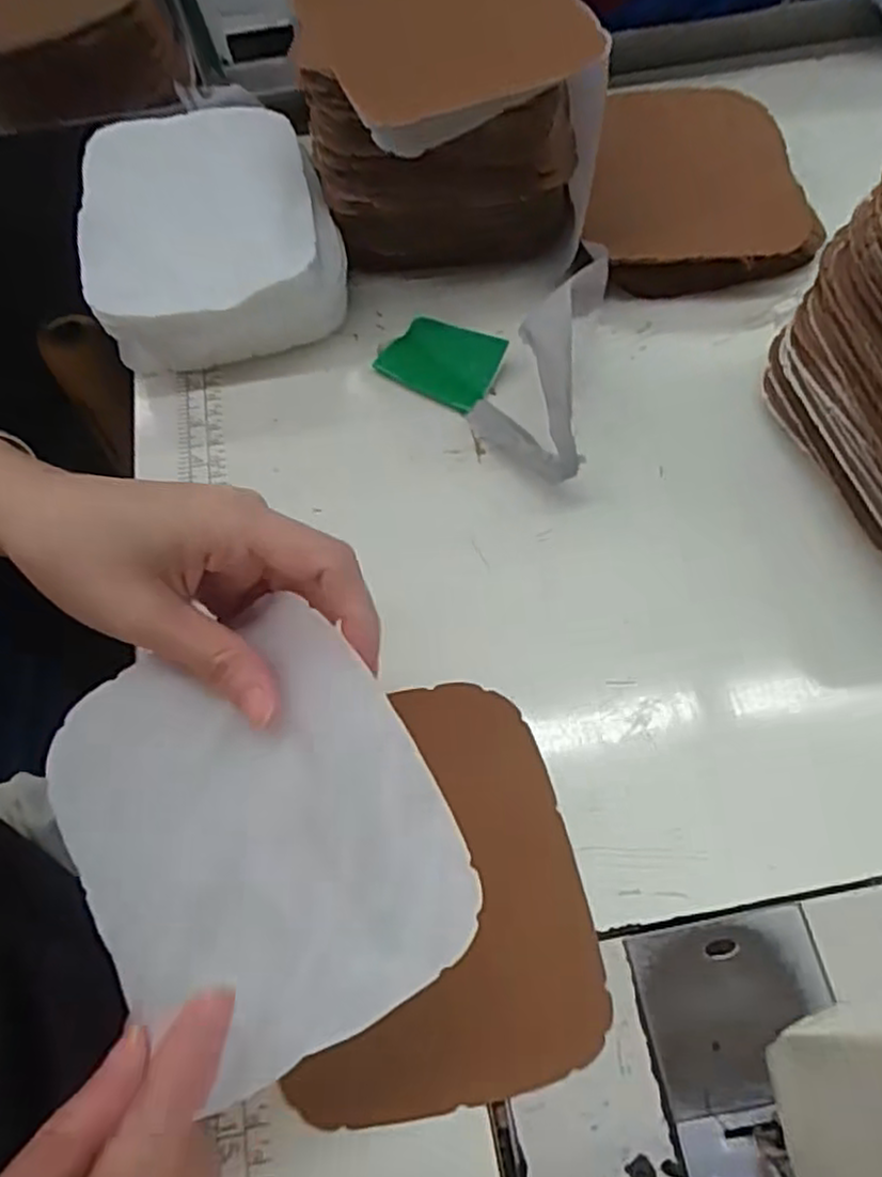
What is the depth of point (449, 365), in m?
0.389
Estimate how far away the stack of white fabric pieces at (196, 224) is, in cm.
41.1
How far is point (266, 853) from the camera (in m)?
0.217
